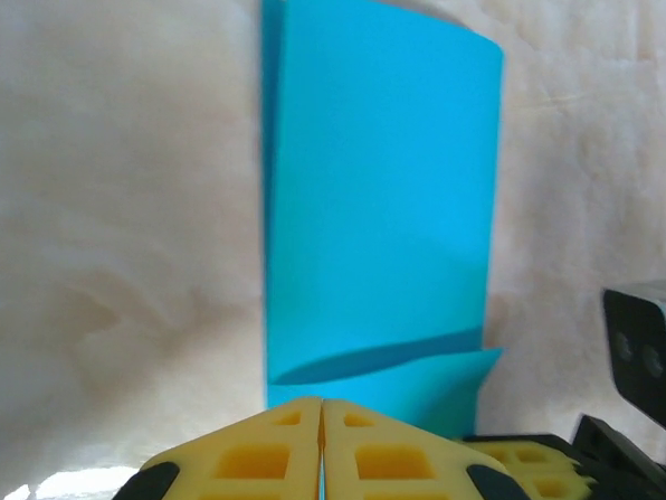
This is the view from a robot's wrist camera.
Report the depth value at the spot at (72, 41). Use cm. The camera is separated from the spot at (72, 41) by 8 centimeters.
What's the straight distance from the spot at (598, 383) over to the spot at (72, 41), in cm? A string stretched from the spot at (598, 383) to the spot at (72, 41) would measure 32 centimeters.
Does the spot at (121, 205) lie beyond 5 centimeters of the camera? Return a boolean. True
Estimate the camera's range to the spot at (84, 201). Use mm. The spot at (84, 201) sits 86 millimeters from the camera.
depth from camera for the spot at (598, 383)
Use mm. Along the camera's viewing axis, the spot at (598, 383) is 276 millimeters out.
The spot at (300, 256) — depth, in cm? The spot at (300, 256) sits 12 centimeters from the camera.
